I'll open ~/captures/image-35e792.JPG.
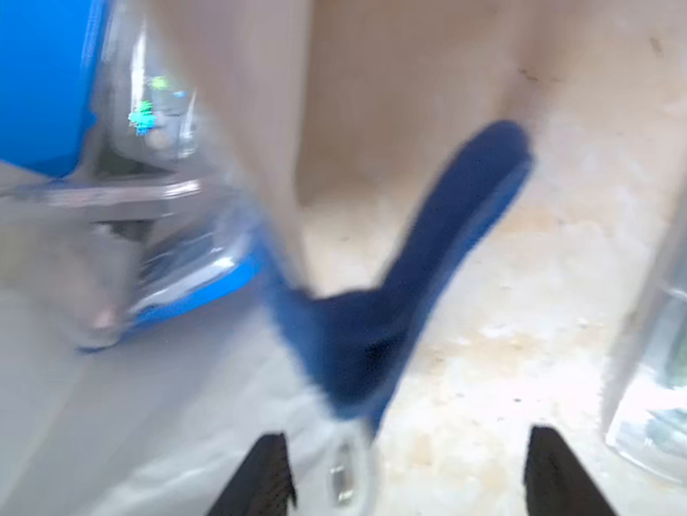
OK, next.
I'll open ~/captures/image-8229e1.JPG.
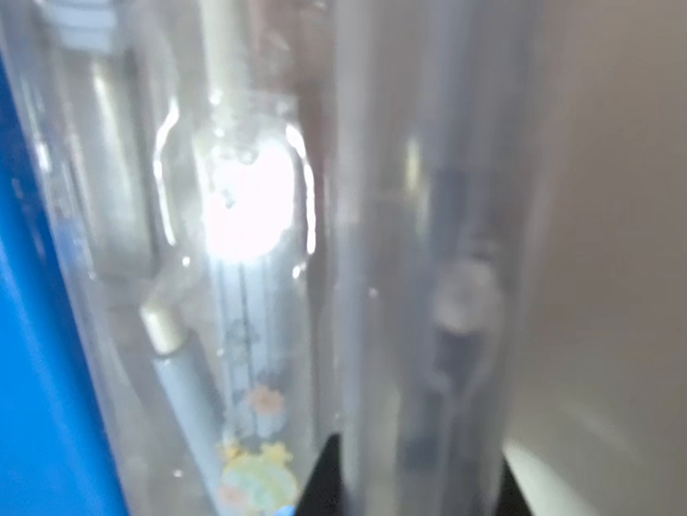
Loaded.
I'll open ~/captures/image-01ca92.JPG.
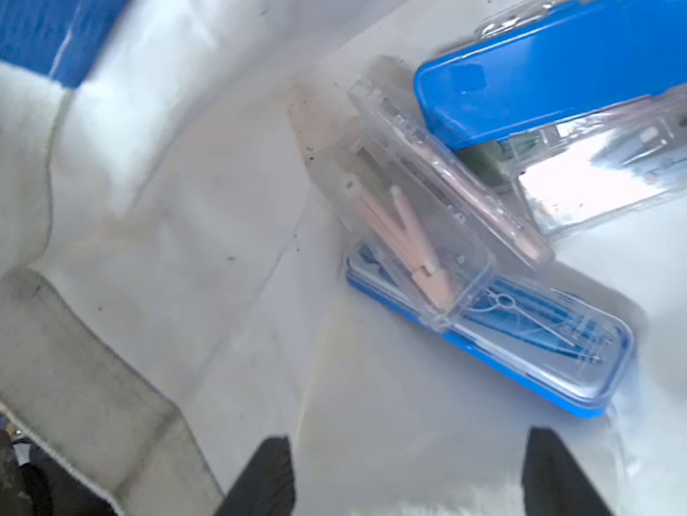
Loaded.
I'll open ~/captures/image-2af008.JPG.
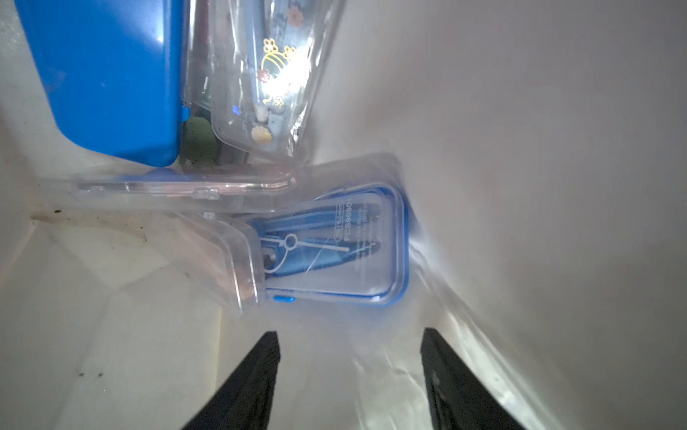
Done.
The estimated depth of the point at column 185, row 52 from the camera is 119 mm.
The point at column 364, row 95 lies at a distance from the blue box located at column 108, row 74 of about 127 mm.
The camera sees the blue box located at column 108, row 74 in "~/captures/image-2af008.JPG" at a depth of 118 mm.
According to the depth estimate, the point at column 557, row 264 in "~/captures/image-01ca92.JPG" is 307 mm from the camera.
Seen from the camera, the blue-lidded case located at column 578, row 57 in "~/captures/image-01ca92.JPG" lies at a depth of 255 mm.
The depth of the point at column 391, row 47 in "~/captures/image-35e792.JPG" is 247 mm.
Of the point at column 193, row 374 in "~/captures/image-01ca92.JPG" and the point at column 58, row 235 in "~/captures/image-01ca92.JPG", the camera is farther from the point at column 193, row 374 in "~/captures/image-01ca92.JPG".
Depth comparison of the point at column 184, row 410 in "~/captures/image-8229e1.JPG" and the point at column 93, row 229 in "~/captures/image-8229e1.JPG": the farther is the point at column 184, row 410 in "~/captures/image-8229e1.JPG".
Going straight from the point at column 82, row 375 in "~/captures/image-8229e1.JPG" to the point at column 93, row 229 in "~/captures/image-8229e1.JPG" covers 30 mm.
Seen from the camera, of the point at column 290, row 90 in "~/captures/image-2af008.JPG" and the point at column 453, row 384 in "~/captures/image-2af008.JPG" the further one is the point at column 290, row 90 in "~/captures/image-2af008.JPG".
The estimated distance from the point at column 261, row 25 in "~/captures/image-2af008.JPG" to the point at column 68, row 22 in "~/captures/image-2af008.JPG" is 85 mm.
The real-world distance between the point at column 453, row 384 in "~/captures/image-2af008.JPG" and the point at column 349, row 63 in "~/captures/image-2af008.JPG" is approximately 127 mm.
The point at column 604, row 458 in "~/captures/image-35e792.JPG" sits 239 mm from the camera.
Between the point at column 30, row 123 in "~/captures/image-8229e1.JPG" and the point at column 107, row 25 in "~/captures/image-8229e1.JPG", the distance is 22 mm.
